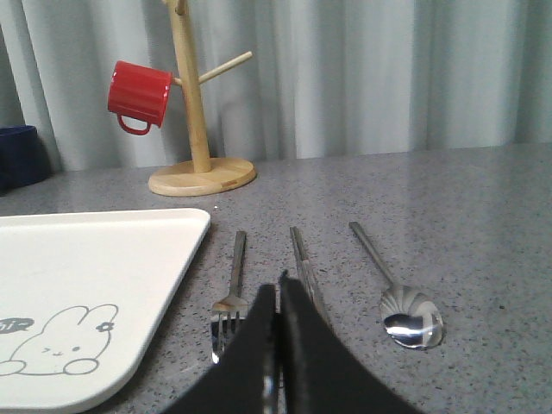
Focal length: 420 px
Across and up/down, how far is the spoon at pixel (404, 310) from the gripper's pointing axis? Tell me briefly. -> You'd move 8.3cm to the right and 9.9cm down.
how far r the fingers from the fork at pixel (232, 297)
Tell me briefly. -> About 17.6cm.
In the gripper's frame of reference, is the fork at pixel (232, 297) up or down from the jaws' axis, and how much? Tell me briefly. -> Go 9.3cm down.
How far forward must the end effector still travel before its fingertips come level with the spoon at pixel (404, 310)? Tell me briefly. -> Around 14.2cm forward.
